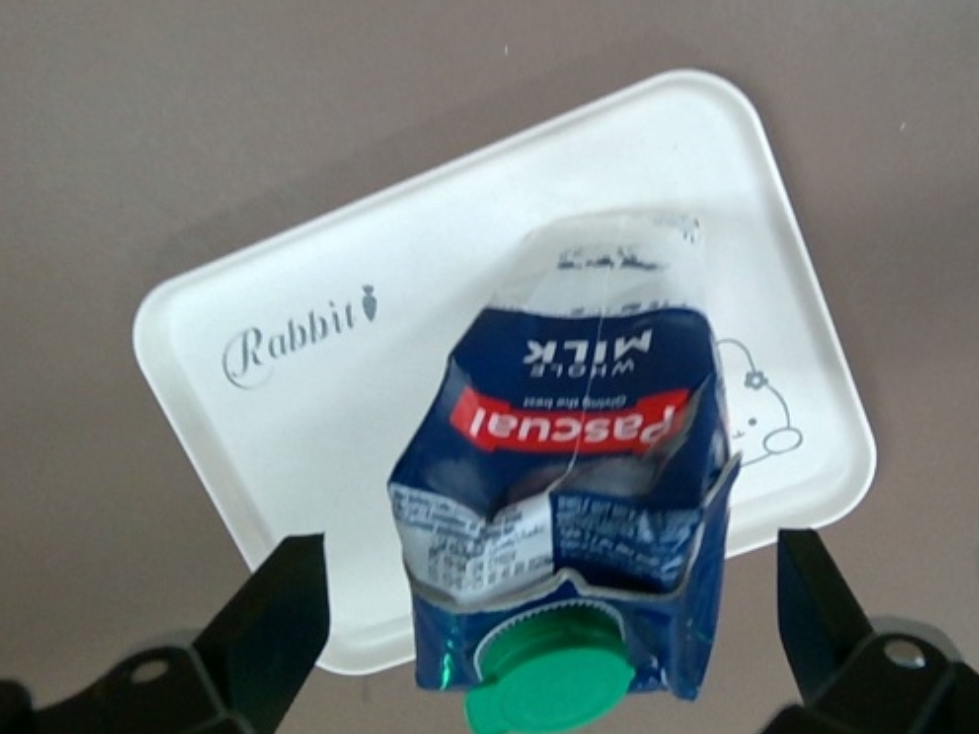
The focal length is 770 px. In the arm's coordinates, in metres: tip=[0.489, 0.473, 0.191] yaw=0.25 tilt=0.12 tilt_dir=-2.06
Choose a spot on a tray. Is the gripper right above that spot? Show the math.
Tray: pixel (293, 356)
Spot straight below the gripper: (552, 543)
Error right in the image ≈ -0.147 m
Error up in the image ≈ -0.020 m, after correcting for the viewing angle (in raw pixels, the point is above the landing spot)
Image right, in the arm's axes = (cos(yaw), sin(yaw)) = (cos(0.25), sin(0.25)) = (0.969, 0.247)
Image up, in the arm's axes = (-sin(yaw), cos(yaw)) = (-0.247, 0.969)
Move = error right · image right + error up · image up = -0.147 · (0.969, 0.247) + (-0.020) · (-0.247, 0.969) = (-0.138, -0.056) m
New position = tip + move = (0.489, 0.473) + (-0.138, -0.056) = (0.351, 0.417) m
Length of the move = √((-0.138)² + (-0.056)²) = 0.149 m
Lined up (within 0.02 m)? 0.149 ≥ 0.02, so no
